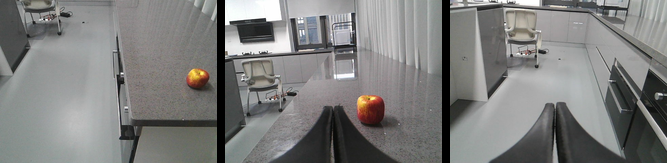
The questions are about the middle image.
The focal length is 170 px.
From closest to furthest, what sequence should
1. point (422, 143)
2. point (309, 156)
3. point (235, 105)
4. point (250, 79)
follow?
point (309, 156), point (422, 143), point (235, 105), point (250, 79)

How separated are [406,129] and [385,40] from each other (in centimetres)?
145.8

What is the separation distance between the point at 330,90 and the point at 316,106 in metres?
0.17

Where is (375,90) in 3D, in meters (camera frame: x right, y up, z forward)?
(0.166, -0.036, 0.668)

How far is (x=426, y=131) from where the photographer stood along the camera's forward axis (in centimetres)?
36.5

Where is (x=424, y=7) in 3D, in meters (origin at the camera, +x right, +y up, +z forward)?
(0.475, 0.386, 0.868)

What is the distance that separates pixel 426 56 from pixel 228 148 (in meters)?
2.01

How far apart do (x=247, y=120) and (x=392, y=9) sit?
2.32 meters

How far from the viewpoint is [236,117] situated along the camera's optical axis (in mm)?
2123

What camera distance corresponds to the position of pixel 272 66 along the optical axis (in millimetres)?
2491

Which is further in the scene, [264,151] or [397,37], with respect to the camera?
[397,37]

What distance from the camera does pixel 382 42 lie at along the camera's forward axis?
1800 mm

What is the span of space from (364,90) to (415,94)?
0.601 feet

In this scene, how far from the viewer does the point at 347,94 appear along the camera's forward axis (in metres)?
0.65

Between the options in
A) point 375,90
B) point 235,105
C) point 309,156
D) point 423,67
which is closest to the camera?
point 309,156

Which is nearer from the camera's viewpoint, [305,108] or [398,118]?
[398,118]

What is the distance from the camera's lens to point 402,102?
525 mm

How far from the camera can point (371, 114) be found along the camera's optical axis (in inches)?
15.25

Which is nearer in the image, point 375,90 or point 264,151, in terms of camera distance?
point 264,151

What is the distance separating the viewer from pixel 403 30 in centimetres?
118.7

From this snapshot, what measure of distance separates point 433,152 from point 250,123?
244.3cm

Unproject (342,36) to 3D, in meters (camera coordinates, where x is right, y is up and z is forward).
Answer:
(0.149, 0.695, 2.602)

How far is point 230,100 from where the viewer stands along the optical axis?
2.02 metres
